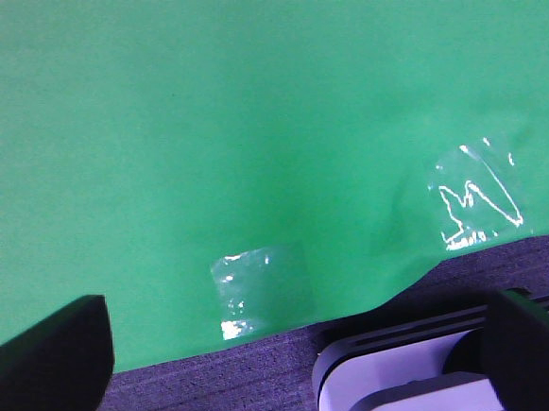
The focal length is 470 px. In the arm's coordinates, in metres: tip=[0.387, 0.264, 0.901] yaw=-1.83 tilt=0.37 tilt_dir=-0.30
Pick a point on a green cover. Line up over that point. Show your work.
Green cover: at (180, 136)
Where the gripper would land: (290, 258)
Offset right in the image ≈ -0.068 m
Offset up in the image ≈ 0.074 m
Image right, in the arm's axes = (cos(yaw), sin(yaw)) = (cos(-1.83), sin(-1.83)) = (-0.256, -0.967)
Image up, in the arm's axes = (-sin(yaw), cos(yaw)) = (0.967, -0.256)
Move = offset right × image right + offset up × image up = -0.068 × (-0.256, -0.967) + 0.074 × (0.967, -0.256) = (0.089, 0.047) m
New position = tip + move = (0.387, 0.264) + (0.089, 0.047) = (0.476, 0.311) m
Distance to move = √(0.089² + 0.047²) = 0.101 m
Lined up already (within 0.02 m)? 0.101 ≥ 0.02, so no
